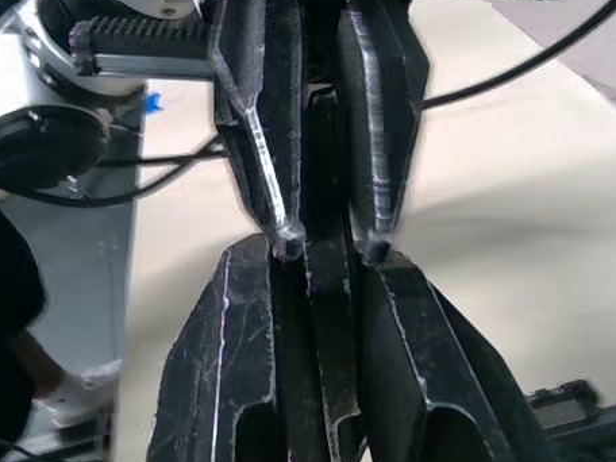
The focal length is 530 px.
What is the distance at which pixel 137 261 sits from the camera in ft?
1.35

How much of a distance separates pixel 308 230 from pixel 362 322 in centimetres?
1.6

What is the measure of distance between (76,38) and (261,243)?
97mm

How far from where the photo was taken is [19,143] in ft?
0.80

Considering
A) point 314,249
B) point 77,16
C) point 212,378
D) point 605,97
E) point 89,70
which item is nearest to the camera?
point 212,378

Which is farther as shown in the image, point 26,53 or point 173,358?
point 26,53

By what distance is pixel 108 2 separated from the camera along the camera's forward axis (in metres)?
0.20

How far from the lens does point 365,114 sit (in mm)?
84

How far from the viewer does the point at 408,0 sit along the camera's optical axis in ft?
0.38

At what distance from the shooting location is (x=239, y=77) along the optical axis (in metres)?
0.09

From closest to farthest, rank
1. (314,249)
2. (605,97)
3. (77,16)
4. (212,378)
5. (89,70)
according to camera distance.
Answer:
(212,378) < (314,249) < (89,70) < (77,16) < (605,97)

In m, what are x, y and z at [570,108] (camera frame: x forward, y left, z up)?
(0.410, -0.202, 0.094)

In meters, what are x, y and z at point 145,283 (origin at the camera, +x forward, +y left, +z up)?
(0.393, 0.122, -0.039)

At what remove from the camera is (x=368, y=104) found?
0.278 ft

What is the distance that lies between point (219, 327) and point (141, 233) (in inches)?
15.34

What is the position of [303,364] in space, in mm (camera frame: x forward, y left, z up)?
(82, 1, -20)

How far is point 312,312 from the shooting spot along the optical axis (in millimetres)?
80

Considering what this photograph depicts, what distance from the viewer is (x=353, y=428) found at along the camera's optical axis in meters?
0.08

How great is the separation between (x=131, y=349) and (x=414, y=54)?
31.3 cm

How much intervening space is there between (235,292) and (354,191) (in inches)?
1.07

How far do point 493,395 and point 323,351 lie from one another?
2.5 centimetres

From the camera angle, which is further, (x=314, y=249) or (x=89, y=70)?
(x=89, y=70)

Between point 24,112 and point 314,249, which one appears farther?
point 24,112
